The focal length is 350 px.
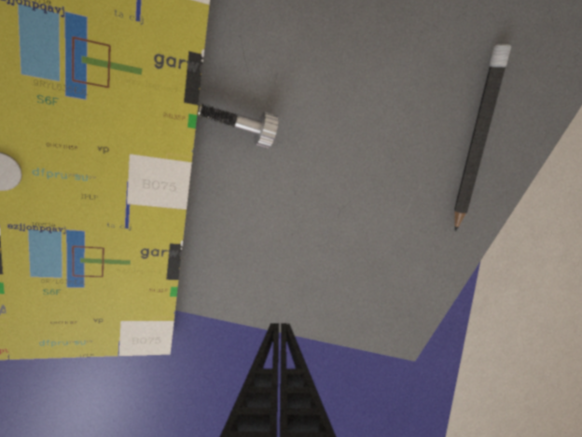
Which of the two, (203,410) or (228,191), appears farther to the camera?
(203,410)

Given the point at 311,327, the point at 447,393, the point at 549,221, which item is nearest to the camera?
the point at 311,327

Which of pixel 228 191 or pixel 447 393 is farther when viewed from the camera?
pixel 447 393

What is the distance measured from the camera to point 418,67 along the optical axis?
0.22m

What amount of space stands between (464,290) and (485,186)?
0.10 metres

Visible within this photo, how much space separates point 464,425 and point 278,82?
1883 millimetres

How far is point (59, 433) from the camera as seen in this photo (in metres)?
0.25

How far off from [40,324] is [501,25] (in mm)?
342

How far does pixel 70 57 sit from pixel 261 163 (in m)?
0.11

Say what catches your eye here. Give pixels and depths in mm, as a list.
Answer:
- pencil [481, 130]: 245 mm
- coin [4, 171]: 171 mm
- bolt [259, 128]: 197 mm
- book [90, 169]: 183 mm

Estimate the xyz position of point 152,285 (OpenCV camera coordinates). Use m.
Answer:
(-0.086, 0.041, 0.217)

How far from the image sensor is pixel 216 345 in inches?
10.30

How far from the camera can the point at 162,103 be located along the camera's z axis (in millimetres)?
181

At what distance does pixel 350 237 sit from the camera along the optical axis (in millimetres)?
258

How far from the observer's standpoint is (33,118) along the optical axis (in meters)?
0.17

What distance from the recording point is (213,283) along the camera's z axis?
0.791 feet

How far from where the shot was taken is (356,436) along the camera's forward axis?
1.149 ft

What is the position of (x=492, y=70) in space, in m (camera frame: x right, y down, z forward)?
(0.133, -0.097, 0.232)
